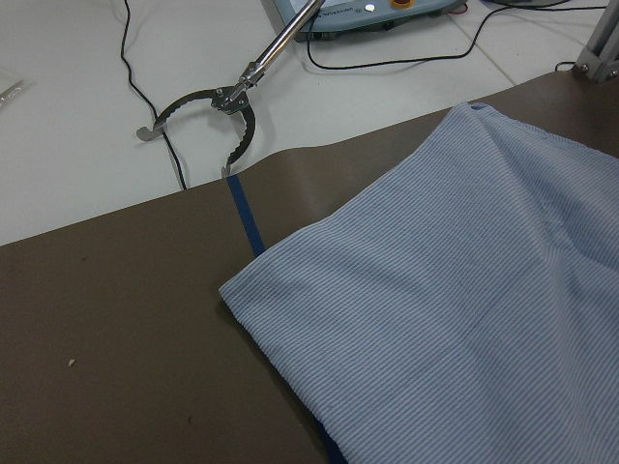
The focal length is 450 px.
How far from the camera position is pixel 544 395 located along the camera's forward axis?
292mm

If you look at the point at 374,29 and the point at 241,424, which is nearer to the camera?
the point at 241,424

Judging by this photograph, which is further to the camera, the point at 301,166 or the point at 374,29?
the point at 374,29

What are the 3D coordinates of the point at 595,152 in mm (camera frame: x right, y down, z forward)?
(256, -74, 402)

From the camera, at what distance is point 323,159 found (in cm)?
41.0

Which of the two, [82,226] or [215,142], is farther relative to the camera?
[215,142]

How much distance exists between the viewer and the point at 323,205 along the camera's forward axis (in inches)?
15.16

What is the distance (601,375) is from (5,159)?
669 mm

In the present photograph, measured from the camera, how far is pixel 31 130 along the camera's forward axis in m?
0.596

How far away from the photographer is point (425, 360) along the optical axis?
30.8 centimetres

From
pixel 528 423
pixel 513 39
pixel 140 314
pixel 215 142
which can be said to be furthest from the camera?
pixel 513 39

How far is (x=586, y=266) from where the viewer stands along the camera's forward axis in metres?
0.342

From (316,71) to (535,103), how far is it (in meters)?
0.309

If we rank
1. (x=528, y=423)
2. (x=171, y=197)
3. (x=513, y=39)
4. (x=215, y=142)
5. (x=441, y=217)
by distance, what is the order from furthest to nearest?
(x=513, y=39) → (x=215, y=142) → (x=171, y=197) → (x=441, y=217) → (x=528, y=423)

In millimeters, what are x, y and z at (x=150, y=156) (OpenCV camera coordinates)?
(-200, -99, 564)

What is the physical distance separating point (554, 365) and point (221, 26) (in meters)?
0.655

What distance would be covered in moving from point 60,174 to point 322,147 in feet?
1.139

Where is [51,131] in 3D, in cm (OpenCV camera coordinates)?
(-34.2, -13.6, 59.4)

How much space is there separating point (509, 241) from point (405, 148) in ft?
0.417

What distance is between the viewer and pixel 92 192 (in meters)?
0.536

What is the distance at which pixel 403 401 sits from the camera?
29.4 centimetres

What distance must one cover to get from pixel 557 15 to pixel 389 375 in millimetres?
666

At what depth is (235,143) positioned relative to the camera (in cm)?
57.1
